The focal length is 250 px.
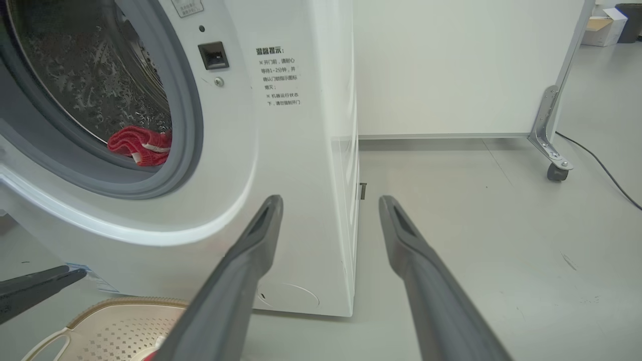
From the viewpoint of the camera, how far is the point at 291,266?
33.8 centimetres

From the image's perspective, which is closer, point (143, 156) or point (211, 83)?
point (211, 83)

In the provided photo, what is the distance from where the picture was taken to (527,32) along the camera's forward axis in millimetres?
578

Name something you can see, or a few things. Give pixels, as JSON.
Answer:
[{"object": "black cable", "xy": [602, 164]}, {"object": "grey ring", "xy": [187, 151]}]

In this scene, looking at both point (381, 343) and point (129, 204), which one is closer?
point (129, 204)

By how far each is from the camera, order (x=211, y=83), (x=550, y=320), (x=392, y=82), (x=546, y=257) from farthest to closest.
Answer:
1. (x=392, y=82)
2. (x=546, y=257)
3. (x=550, y=320)
4. (x=211, y=83)

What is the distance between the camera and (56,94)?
347 mm

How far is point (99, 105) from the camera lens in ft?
1.501

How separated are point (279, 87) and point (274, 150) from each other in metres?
0.058

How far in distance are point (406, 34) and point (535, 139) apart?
50.8 centimetres

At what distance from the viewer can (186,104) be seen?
0.743 ft

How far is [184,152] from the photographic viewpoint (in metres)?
0.261

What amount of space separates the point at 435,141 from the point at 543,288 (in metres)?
0.560

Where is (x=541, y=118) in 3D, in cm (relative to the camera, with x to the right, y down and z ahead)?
(64.8, -17.2, 69.5)

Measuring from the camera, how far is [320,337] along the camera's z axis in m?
0.417

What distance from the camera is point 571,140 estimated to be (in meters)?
0.805

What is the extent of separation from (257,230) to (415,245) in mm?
52

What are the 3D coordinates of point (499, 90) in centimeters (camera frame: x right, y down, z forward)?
(50.5, -24.5, 67.8)
